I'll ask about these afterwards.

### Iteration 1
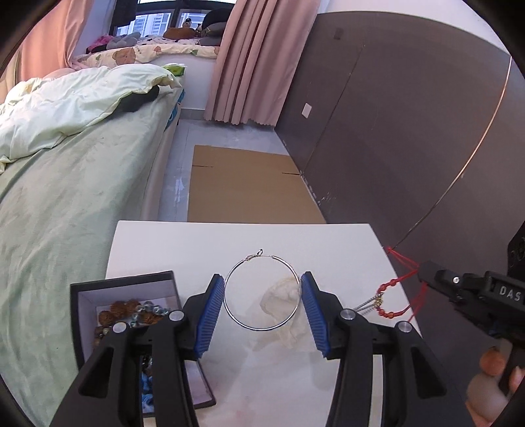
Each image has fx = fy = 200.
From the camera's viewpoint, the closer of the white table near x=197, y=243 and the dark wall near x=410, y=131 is the white table.
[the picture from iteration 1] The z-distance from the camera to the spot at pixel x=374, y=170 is 29.0 in.
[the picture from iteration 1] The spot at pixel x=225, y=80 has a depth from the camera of 46.1 in.

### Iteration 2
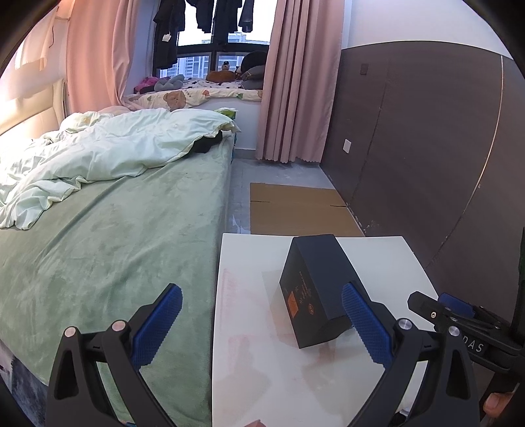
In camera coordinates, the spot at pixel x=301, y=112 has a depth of 56.9 in.
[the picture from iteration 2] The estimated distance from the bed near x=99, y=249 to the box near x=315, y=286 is 15.9 in.
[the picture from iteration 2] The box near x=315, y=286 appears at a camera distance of 7.9 in.
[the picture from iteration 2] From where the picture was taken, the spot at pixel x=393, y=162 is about 34.5 in away.
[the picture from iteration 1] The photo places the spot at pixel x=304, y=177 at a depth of 49.7 in.
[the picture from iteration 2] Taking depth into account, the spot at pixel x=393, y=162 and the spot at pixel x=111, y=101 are 87.3 in apart.
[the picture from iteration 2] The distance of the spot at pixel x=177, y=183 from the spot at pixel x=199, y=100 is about 52.2 in.
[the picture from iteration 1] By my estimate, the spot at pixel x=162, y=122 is 23.1 in from the camera.
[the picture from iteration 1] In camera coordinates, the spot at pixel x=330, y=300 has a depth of 3.4 in.
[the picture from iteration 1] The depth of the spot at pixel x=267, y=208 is 39.7 in.
